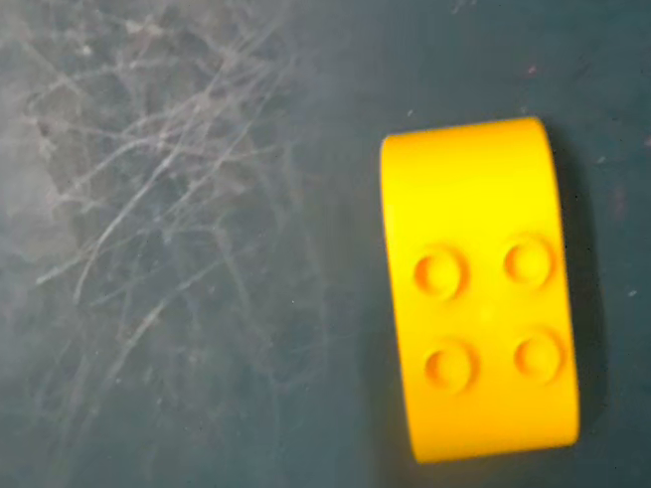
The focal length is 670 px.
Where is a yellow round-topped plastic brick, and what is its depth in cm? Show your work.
Pixel: (473, 219)
Edge pixels: (392, 300), (567, 279)
Size in the image = sqrt((567 - 392)^2 + (300 - 279)^2) = 176 px
True size ≈ 3.3 cm
Distance from the camera = focal length * true size / size in the image = 670 * 3.3 / 176 = 12.6 cm
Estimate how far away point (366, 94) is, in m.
0.14
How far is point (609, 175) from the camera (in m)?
0.14
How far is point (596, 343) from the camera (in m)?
0.15
